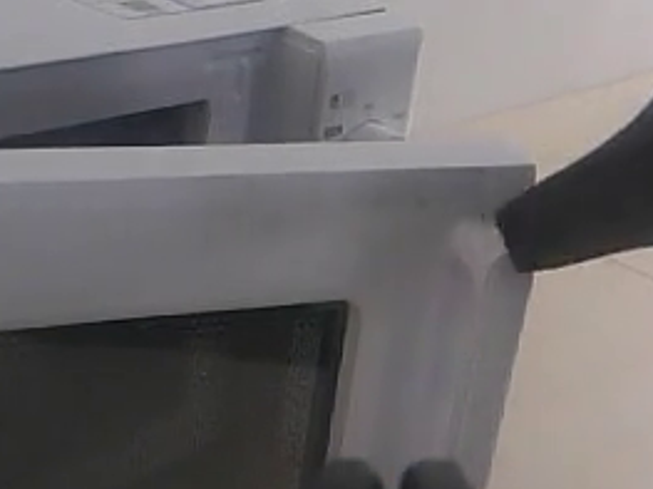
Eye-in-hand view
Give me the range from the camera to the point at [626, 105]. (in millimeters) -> 1448 mm
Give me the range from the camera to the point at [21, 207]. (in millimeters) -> 377 mm
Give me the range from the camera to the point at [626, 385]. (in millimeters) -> 840 mm
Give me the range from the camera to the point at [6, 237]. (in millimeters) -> 381 mm
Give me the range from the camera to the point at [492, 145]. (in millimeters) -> 476 mm
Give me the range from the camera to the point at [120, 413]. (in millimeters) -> 444 mm
